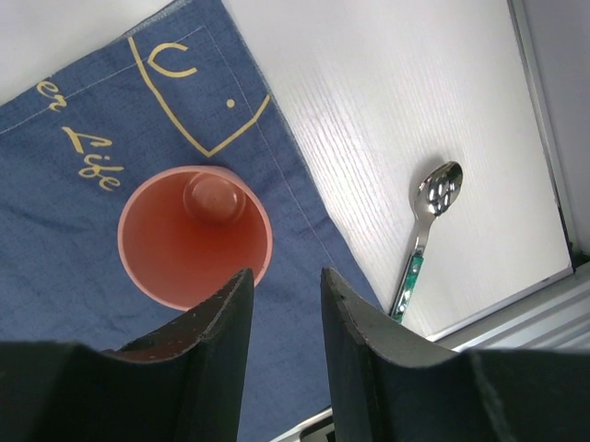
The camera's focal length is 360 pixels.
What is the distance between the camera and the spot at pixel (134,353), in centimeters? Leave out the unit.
6.5
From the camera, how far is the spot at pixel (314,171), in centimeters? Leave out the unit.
33.4
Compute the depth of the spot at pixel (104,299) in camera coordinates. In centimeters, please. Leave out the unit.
33.8
